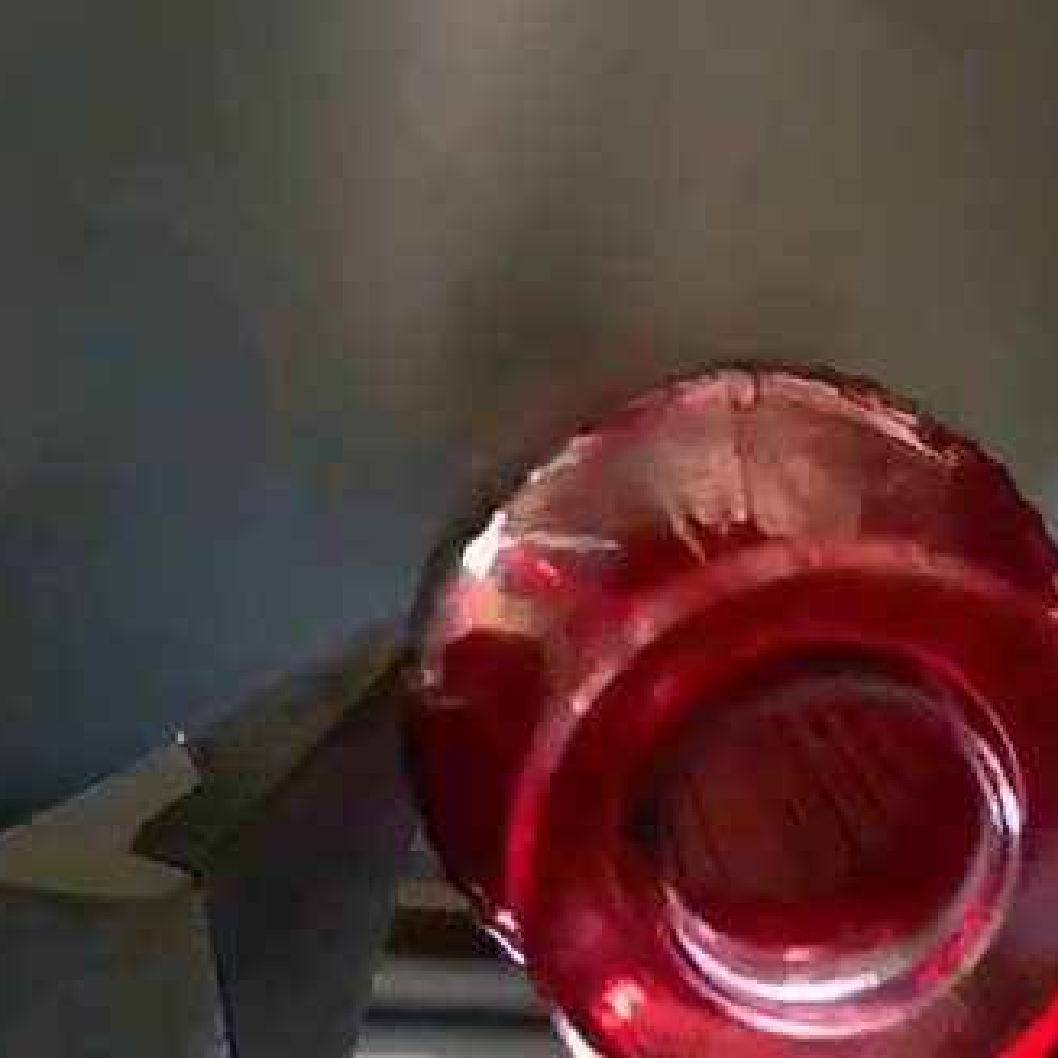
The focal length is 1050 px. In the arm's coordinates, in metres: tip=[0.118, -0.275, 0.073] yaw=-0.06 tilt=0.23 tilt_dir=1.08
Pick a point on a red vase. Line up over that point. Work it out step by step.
Red vase: at (781, 739)
Where the gripper would land: (706, 668)
Error right in the image: about -0.001 m
Error up in the image: about 0.006 m, after correcting for the viewing angle (in raw pixels, the point is below the landing spot)
Image right, in the arm's axes = (cos(yaw), sin(yaw)) = (cos(-0.06), sin(-0.06)) = (0.998, -0.060)
Image up, in the arm's axes = (-sin(yaw), cos(yaw)) = (0.060, 0.998)
Move = error right * image right + error up * image up = -0.001 * (0.998, -0.060) + 0.006 * (0.060, 0.998) = (-0.001, 0.006) m
Goal = tip + move = (0.118, -0.275) + (-0.001, 0.006) = (0.117, -0.269) m
Distance to move = sqrt((-0.001)^2 + 0.006^2) = 0.006 m
Already lined up (within 0.02 m)? 0.006 < 0.02, so yes
